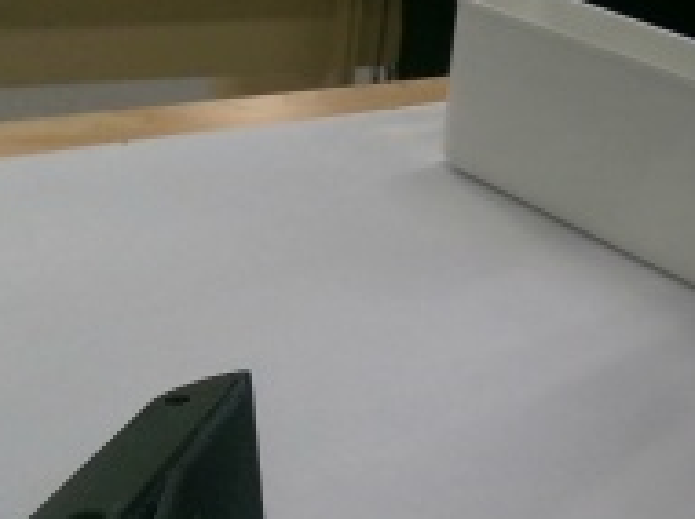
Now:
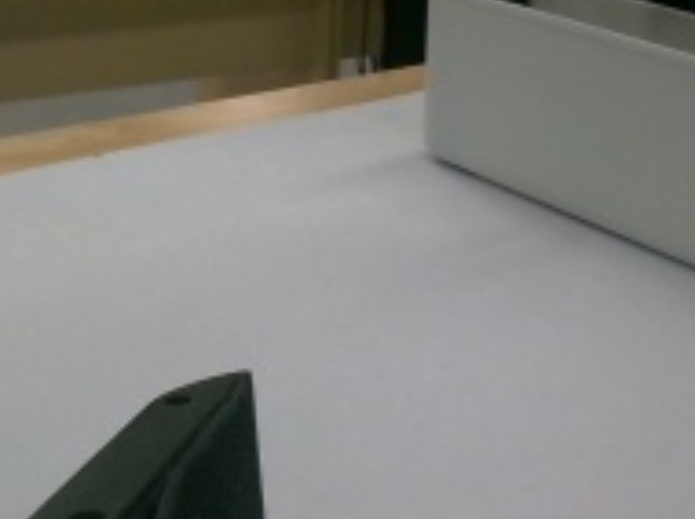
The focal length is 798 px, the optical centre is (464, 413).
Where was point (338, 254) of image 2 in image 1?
[354, 252]
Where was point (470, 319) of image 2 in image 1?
[479, 323]
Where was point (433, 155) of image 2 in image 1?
[451, 164]
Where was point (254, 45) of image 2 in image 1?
[271, 47]
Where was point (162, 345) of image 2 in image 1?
[182, 328]
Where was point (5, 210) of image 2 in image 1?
[32, 189]
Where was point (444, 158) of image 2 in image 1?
[461, 169]
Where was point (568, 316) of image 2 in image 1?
[574, 326]
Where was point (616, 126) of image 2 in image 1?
[630, 147]
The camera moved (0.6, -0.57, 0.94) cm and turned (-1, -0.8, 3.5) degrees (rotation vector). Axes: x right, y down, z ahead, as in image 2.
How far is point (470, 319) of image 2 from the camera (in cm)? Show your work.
Same point in image 1: (479, 323)
Lens distortion: small
Corrected for the turn = (479, 323) rotated by (1, 0.8, -3.5) degrees = (484, 308)
Parallax in x = 484 - 470 = 14 px
Pixels from centre = 484 - 464 = 20 px
Depth = (focal length × move right - pixels from centre × move ahead) / parallax = (798 × 0.6 - 20 × 0.94) / 14 = (478.8 - 18.8) / 14 = 460 / 14 = 32.9 cm
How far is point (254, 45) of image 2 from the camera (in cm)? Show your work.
Same point in image 1: (271, 47)
Lens distortion: small
Corrected for the turn = (271, 47) rotated by (1, 0.8, -3.5) degrees = (259, 44)
Parallax in x = 259 - 254 = 5 px, too small to triangulate
Depth by eye ≈ 165.3 cm
